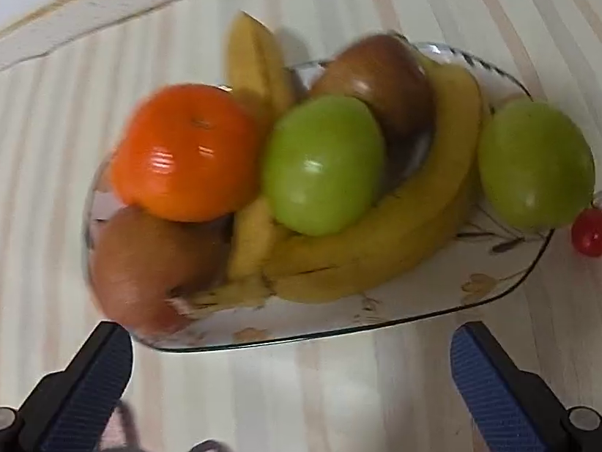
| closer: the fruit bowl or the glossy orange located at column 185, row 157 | glossy orange |
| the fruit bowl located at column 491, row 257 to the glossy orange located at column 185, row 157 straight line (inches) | 6.1 |
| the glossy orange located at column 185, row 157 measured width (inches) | 2.5 |
